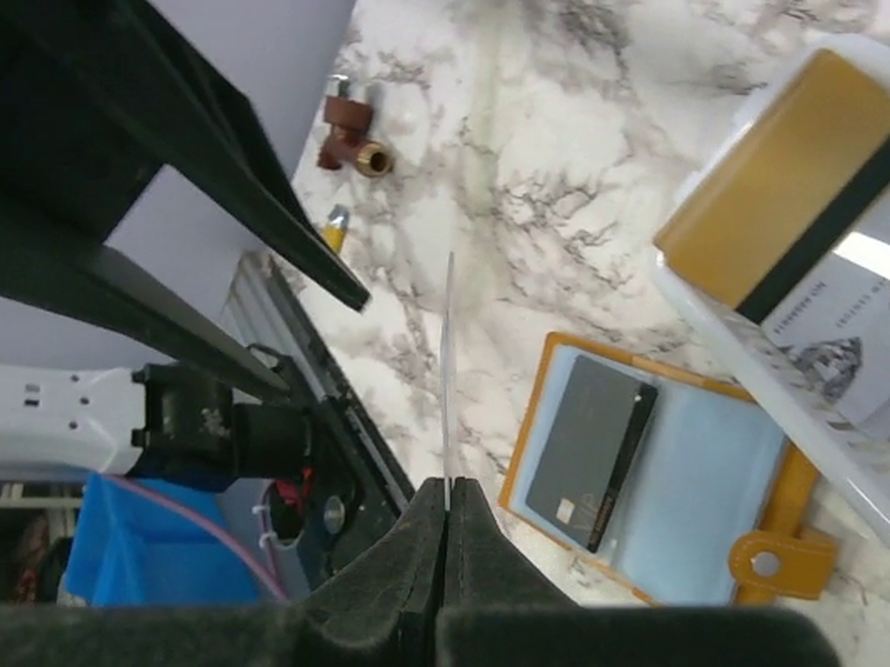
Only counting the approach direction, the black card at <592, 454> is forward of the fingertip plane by 10.6cm.
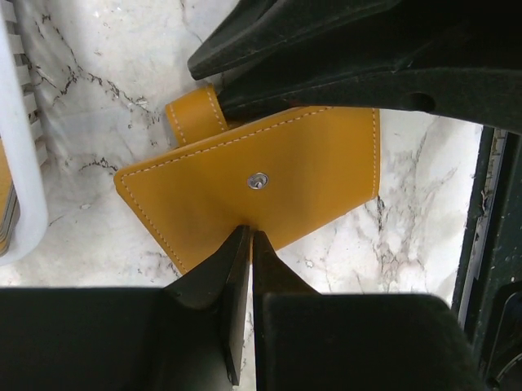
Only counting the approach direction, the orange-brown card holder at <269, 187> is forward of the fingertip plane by 1.1cm.
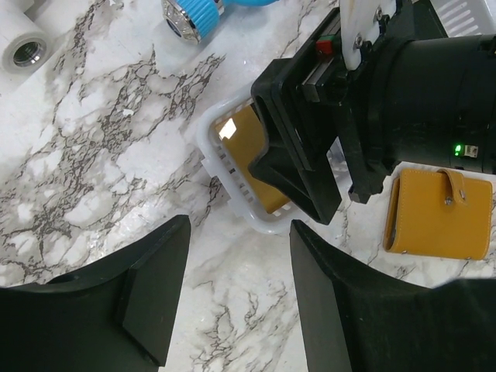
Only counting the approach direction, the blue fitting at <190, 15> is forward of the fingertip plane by 14.6cm.
